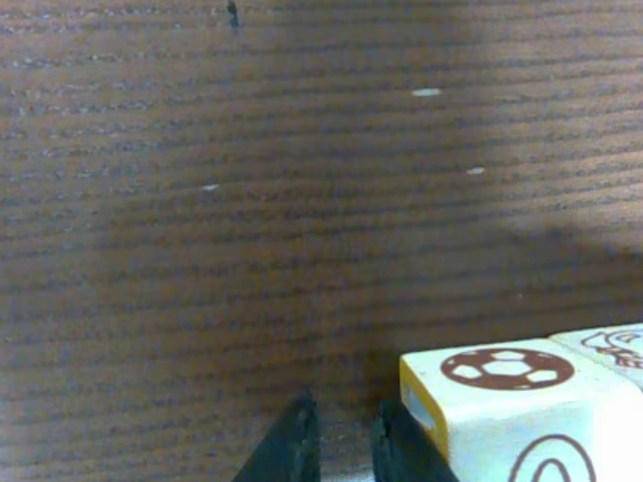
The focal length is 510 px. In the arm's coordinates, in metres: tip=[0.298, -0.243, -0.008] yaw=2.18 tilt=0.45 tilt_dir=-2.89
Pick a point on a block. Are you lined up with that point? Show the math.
Block: at (533, 417)
Spot straight below the gripper: (341, 418)
Offset right in the image ≈ 0.024 m
Offset up in the image ≈ 0.009 m
Image right, in the arm's axes = (cos(yaw), sin(yaw)) = (cos(2.18), sin(2.18)) = (-0.572, 0.820)
Image up, in the arm's axes = (-sin(yaw), cos(yaw)) = (-0.820, -0.572)
Move = offset right × image right + offset up × image up = 0.024 × (-0.572, 0.820) + 0.009 × (-0.820, -0.572) = (-0.021, 0.015) m
New position = tip + move = (0.298, -0.243) + (-0.021, 0.015) = (0.277, -0.228) m
Distance to move = √((-0.021)² + 0.015²) = 0.026 m
Lined up (within 0.02 m)? 0.026 ≥ 0.02, so no
